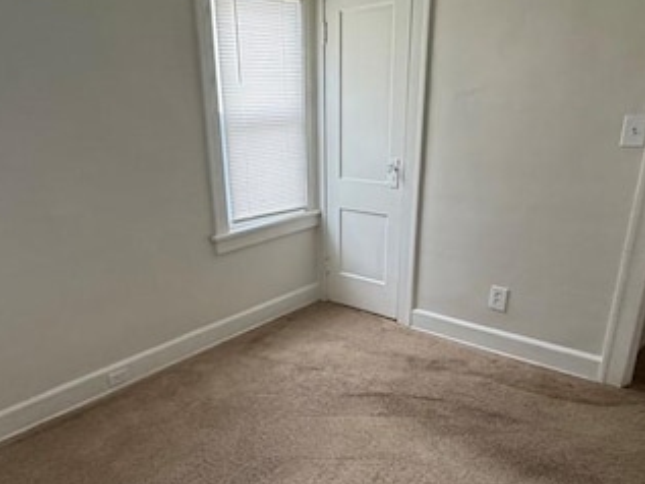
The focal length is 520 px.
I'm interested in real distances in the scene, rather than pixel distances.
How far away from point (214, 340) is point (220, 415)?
2.50 feet

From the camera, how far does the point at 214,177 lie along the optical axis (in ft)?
9.42

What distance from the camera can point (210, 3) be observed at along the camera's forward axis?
2696mm

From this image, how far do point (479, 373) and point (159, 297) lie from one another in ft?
5.74

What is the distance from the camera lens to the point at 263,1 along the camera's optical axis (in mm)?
3019

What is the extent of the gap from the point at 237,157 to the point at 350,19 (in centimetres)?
104

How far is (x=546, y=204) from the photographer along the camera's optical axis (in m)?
2.72

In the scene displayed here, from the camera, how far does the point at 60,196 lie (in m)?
2.24

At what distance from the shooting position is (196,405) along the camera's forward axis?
95.2 inches

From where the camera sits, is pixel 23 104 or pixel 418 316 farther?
pixel 418 316

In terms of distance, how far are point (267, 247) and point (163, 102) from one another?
1.10m

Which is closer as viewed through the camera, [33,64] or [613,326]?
[33,64]

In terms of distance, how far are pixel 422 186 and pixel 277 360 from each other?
1.30 m

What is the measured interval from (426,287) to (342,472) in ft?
4.85

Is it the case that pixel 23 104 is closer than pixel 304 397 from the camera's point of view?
Yes

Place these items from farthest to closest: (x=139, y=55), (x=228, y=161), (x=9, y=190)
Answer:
(x=228, y=161), (x=139, y=55), (x=9, y=190)

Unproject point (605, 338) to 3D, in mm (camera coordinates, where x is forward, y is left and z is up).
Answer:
(2647, -1370, -493)

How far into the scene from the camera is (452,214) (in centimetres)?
303

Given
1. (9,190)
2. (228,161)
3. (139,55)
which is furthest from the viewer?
(228,161)

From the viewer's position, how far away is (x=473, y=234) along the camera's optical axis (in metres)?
2.99

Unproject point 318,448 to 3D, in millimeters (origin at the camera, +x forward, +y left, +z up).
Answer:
(2134, 26, -887)

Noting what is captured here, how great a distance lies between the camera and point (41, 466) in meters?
1.96

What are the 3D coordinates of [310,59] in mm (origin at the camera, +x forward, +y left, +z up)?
(3363, 100, 1100)
